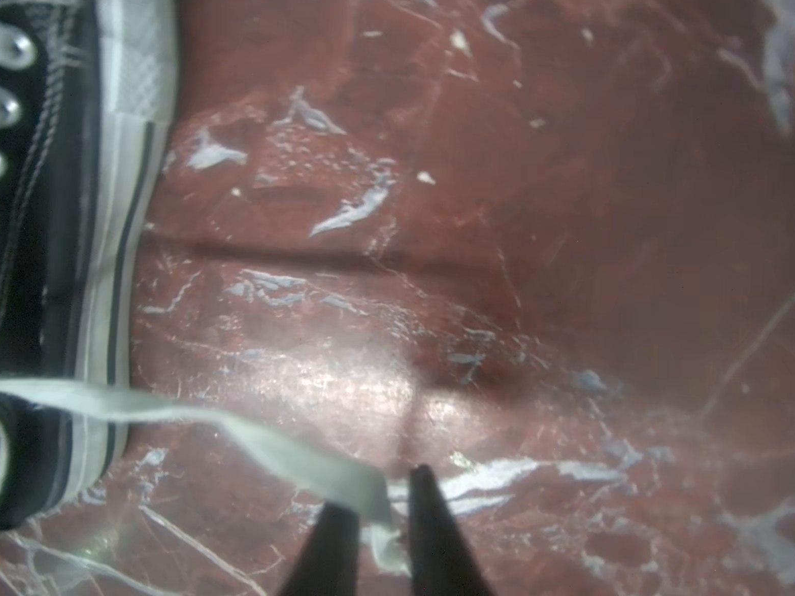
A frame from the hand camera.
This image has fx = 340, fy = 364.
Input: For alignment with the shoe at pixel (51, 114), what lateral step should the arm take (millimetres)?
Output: 106 millimetres left
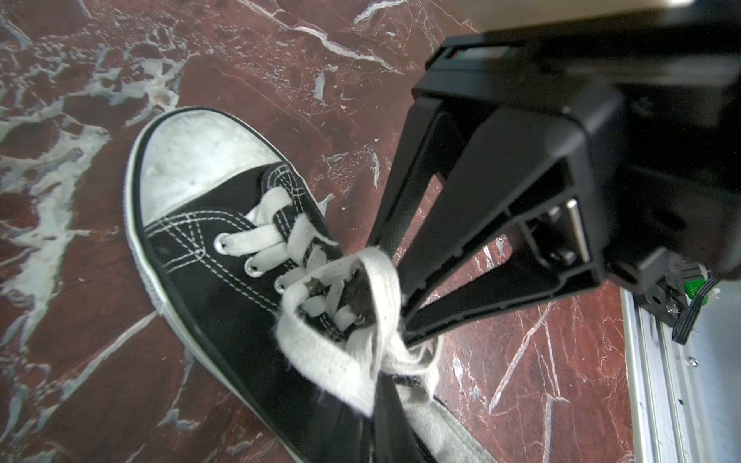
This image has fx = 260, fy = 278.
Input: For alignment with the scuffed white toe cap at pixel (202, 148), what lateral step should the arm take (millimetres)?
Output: 83 millimetres left
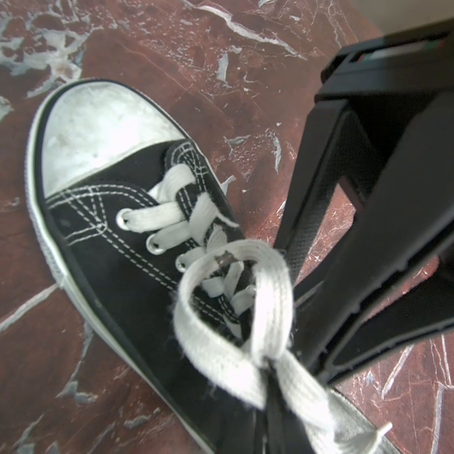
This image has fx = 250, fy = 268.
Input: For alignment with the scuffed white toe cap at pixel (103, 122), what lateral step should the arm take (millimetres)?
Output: 77 millimetres left
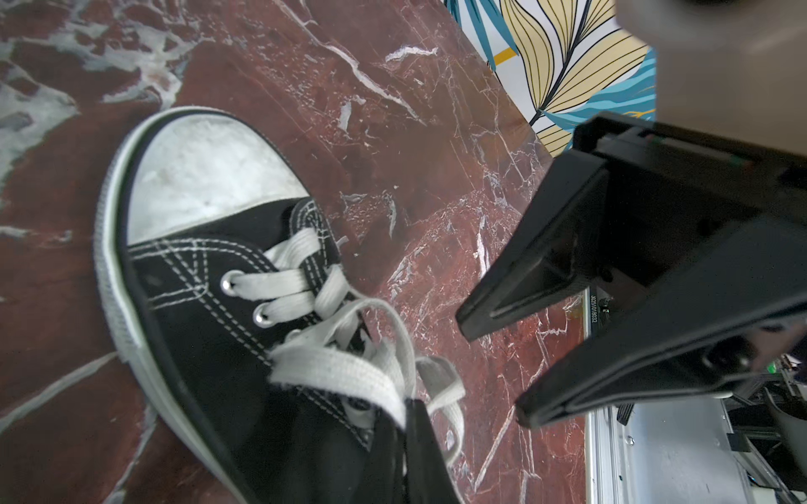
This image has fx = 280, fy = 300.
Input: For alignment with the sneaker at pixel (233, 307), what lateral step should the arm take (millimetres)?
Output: 66 millimetres left
